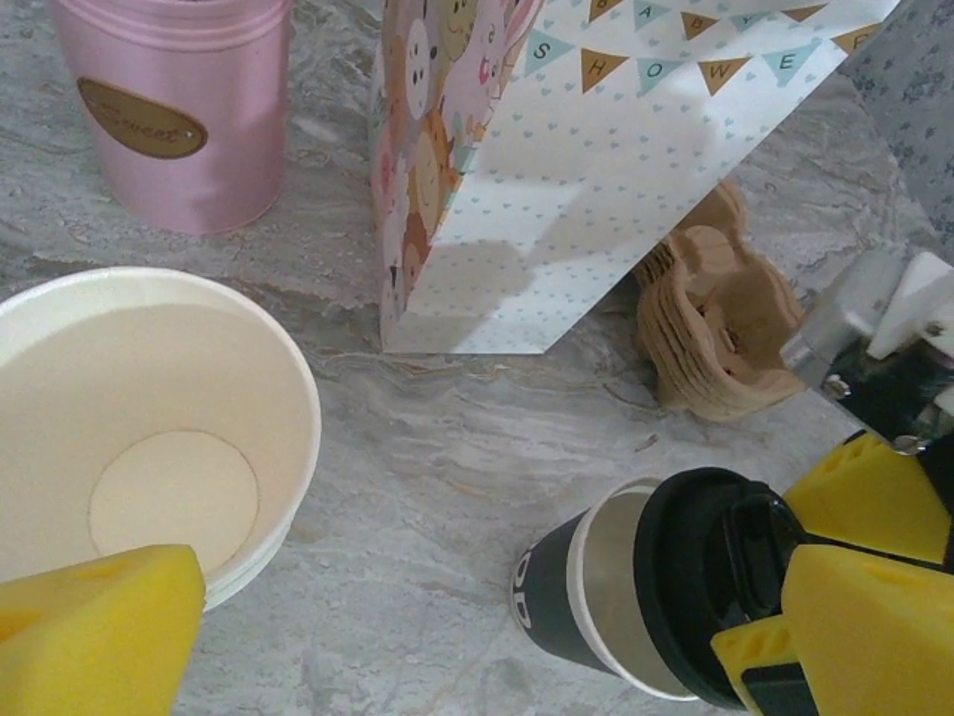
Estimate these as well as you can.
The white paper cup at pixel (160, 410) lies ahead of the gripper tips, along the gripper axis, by 12.1 cm.
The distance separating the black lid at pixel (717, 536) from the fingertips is 15.4 cm.
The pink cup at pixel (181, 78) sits 26.3 cm from the gripper's fingertips.
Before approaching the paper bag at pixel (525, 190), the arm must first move 1.4 cm right and 3.1 cm up.
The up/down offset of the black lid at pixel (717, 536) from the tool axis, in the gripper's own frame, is 8.1 cm down.
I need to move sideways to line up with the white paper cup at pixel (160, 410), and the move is 12.6 cm left.
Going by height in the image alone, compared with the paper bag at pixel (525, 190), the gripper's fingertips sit lower.
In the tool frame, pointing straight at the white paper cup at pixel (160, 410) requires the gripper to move down.
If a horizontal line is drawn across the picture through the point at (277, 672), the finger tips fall above it.
